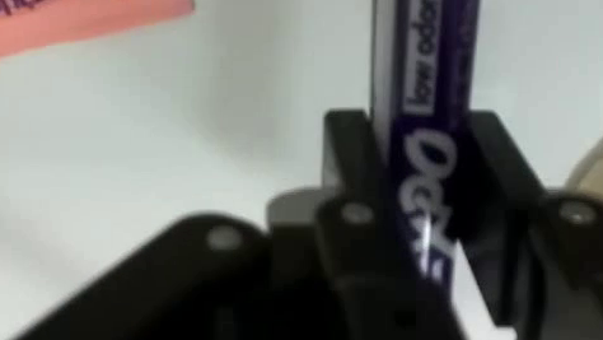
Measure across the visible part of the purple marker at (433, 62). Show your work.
Physical size ≈ 1.6 cm
Opposite edges: (373, 56), (472, 66)
Apparent size = √((472 − 373)² + (66 − 56)²) = 100 px
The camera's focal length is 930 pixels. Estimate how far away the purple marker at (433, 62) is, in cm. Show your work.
Distance from the camera = focal length × physical size ÷ apparent size = 930 × 1.6 ÷ 100 = 14.9 cm
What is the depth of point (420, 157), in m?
0.16
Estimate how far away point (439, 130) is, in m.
0.15
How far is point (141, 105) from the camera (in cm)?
22.7
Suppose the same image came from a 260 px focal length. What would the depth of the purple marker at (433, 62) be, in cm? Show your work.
Distance from the camera = focal length × physical size ÷ apparent size = 260 × 1.6 ÷ 100 = 4.2 cm
